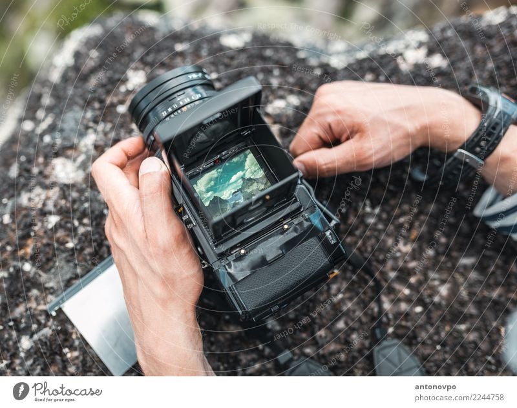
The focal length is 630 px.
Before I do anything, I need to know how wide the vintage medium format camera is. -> 3.7 inches.
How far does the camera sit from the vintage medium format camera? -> 19.4 inches.
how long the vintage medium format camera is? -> 7.8 inches.
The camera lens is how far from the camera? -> 19.1 inches.
